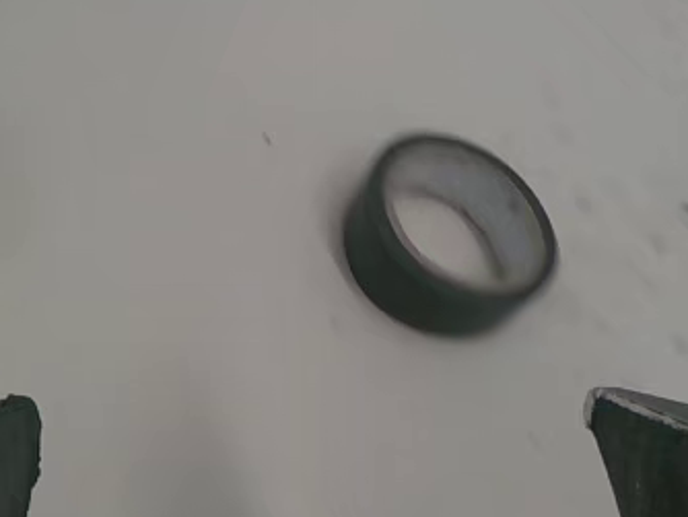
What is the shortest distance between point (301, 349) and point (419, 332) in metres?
0.029

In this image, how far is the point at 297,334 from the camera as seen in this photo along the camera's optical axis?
169 millimetres

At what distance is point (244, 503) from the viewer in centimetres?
14.2

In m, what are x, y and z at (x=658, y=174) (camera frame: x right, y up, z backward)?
(0.092, 0.024, -0.252)

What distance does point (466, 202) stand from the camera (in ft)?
0.671

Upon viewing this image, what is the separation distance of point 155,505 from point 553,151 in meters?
0.156

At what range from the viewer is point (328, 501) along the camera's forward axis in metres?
0.148

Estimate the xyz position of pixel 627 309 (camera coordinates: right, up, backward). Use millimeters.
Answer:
(71, -14, -212)

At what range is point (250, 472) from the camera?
14.6 cm

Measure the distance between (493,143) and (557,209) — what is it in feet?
0.082

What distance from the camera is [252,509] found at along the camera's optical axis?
0.142 m

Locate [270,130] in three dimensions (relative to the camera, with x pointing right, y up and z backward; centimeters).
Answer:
(-1.9, 3.1, -20.0)

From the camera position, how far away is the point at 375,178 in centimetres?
18.9

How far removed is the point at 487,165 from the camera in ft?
0.684

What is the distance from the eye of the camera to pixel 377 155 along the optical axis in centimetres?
19.5
